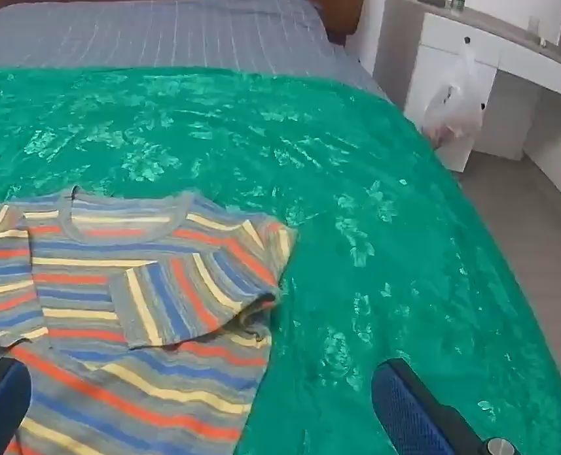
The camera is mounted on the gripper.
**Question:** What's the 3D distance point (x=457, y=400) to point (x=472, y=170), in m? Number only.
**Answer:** 1.865

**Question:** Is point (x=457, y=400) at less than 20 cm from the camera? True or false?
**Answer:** false

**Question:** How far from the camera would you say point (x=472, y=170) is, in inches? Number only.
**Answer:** 76.7

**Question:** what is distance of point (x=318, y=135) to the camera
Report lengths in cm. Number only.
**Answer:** 72.4

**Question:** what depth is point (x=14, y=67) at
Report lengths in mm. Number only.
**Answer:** 932

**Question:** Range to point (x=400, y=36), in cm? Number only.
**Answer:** 151.9

